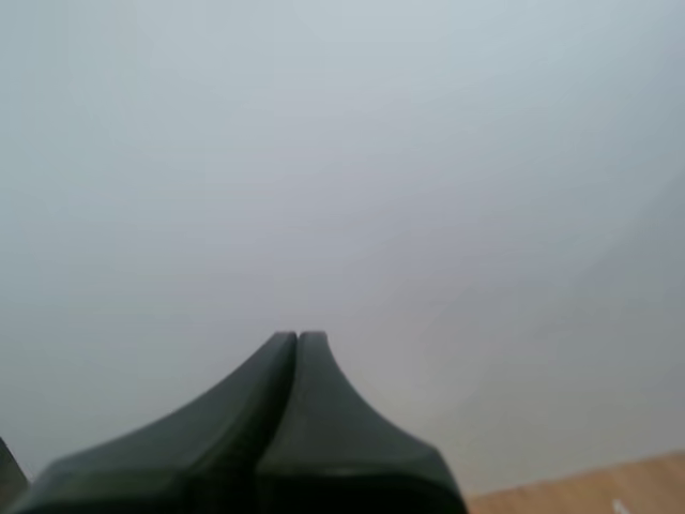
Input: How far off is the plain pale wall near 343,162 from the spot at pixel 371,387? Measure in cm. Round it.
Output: about 30 centimetres
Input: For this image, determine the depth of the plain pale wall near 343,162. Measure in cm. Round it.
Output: about 48 centimetres
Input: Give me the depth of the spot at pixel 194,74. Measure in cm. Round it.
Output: about 44 centimetres
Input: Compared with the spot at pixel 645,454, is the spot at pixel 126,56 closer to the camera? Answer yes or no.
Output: yes
